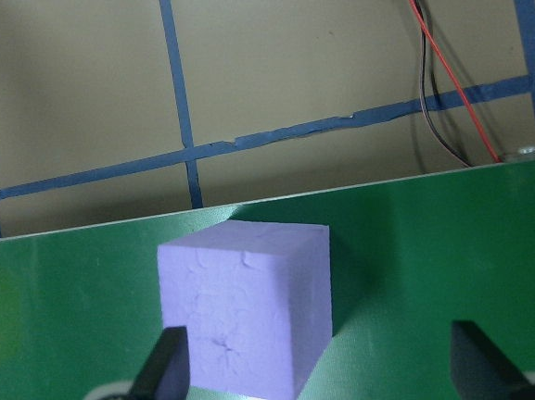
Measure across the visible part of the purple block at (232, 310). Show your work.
True size ≈ 8.1 cm
Edges: (162, 310), (330, 310)
Apparent size = 330 - 162 = 168 px
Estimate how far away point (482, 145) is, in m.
0.254
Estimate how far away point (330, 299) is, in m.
0.218
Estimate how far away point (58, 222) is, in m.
0.402
